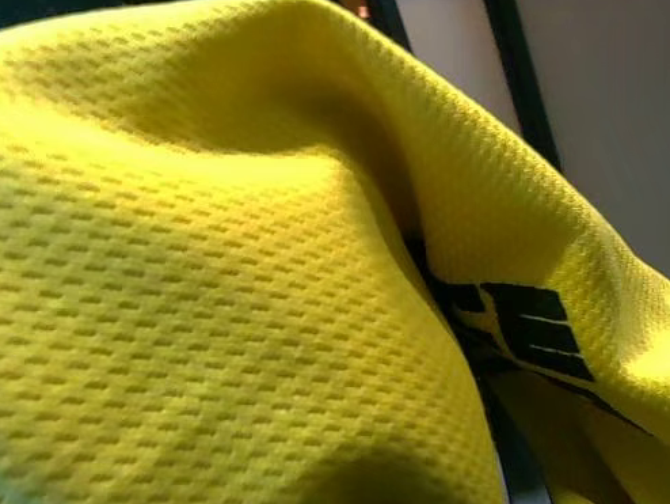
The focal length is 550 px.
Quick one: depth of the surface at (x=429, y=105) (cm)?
Roughly 6.1 centimetres from the viewpoint.
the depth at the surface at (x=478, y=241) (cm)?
Maybe 6.9 centimetres.
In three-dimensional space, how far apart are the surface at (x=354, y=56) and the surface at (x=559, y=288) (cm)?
~3.6 centimetres
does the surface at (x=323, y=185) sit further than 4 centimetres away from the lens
yes
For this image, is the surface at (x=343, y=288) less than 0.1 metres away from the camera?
yes
